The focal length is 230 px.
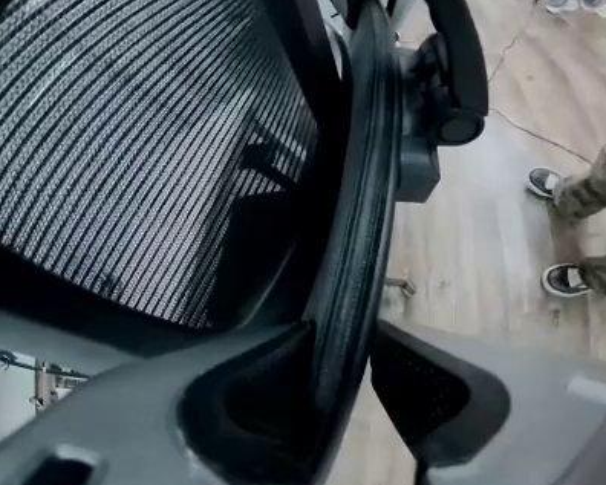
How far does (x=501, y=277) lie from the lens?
661 mm

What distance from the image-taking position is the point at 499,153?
0.74 metres

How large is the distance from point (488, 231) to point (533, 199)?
0.23 metres

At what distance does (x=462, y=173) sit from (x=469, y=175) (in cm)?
2.9

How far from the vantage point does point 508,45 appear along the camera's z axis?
0.73m

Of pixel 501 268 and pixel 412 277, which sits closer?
pixel 501 268

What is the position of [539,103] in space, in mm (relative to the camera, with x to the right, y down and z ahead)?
(1099, -633, 620)

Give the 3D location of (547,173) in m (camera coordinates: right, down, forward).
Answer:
(0.966, -0.248, 0.589)

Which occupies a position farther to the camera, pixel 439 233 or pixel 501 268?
pixel 439 233

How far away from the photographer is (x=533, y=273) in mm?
587

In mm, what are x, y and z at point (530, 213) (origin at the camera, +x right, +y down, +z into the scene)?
(861, -86, 627)

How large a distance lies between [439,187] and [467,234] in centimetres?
25.3

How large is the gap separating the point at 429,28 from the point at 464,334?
196.0cm

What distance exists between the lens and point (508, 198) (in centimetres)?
69.1

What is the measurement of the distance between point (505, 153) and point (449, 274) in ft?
1.97

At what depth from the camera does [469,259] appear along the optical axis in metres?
0.75

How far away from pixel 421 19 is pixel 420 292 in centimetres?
199.9

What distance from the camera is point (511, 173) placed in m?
0.69

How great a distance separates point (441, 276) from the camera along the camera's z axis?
809mm

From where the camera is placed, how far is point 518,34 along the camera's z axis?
68.7 centimetres
